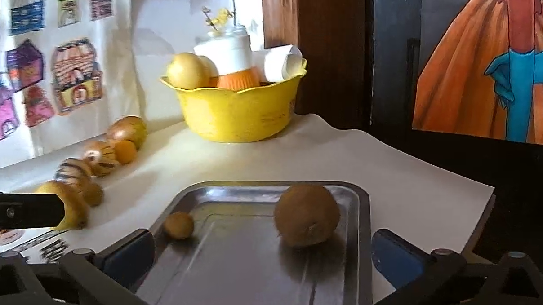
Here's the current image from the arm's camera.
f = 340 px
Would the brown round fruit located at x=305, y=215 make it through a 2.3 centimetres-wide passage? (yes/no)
no
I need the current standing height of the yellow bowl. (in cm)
~8.8 centimetres
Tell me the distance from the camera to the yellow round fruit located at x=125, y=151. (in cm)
~45.1 centimetres
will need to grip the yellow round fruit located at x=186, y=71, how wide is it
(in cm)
~5.2 centimetres
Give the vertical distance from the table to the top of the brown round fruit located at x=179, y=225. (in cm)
~2.1 centimetres
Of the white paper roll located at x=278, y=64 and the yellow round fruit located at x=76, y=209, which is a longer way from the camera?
the white paper roll
